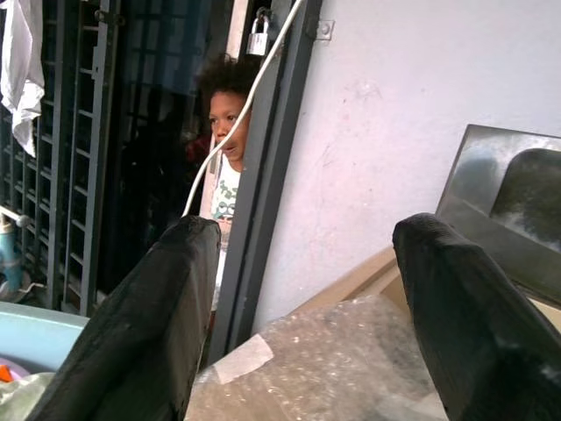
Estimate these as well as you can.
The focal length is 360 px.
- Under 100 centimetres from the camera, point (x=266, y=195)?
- yep
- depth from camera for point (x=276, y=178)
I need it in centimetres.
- 75.9 centimetres
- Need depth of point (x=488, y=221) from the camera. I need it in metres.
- 0.416 metres
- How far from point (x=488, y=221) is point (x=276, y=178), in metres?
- 0.434 metres
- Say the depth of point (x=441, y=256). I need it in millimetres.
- 74 millimetres
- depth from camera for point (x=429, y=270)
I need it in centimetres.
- 7.9 centimetres
